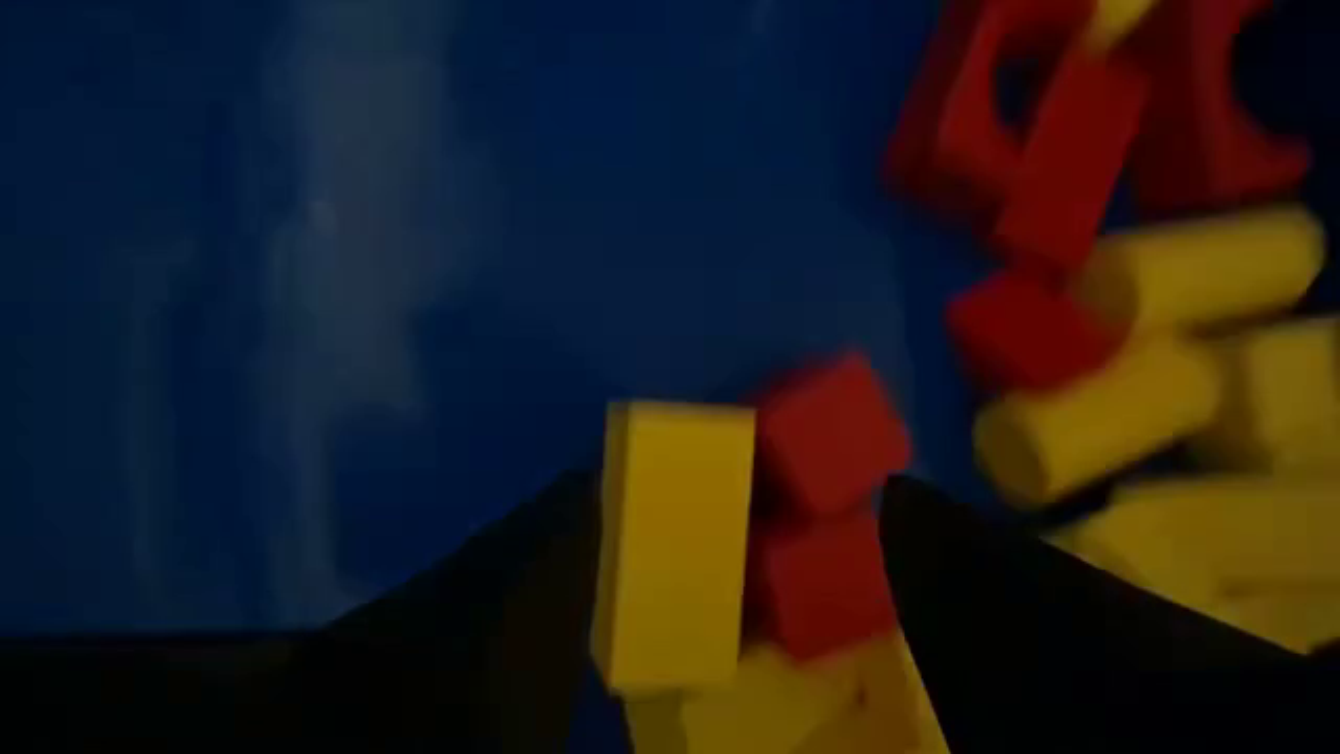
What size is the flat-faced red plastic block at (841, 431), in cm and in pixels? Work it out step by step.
Actual size ≈ 3.1 cm
Opposite edges: (764, 472), (890, 406)
Size in the image = sqrt((890 - 764)^2 + (472 - 406)^2) = 142 px
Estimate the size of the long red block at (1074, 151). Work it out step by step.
Actual size ≈ 5.8 cm
Opposite edges: (1030, 268), (1110, 59)
Size in the image = sqrt((1110 - 1030)^2 + (268 - 59)^2) = 224 px
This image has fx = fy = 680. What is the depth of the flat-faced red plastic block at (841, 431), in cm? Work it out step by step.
Depth = focal length * actual size / size in the image = 680 * 3.1 / 142 = 14.8 cm
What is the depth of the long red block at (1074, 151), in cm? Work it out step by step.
Depth = focal length * actual size / size in the image = 680 * 5.8 / 224 = 17.6 cm
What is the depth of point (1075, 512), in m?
0.189
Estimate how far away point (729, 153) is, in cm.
18.0
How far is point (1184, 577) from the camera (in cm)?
17.3
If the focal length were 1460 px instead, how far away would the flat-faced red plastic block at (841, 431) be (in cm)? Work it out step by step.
Depth = focal length * actual size / size in the image = 1460 * 3.1 / 142 = 31.9 cm
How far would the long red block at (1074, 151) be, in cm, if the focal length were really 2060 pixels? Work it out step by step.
Depth = focal length * actual size / size in the image = 2060 * 5.8 / 224 = 53.3 cm
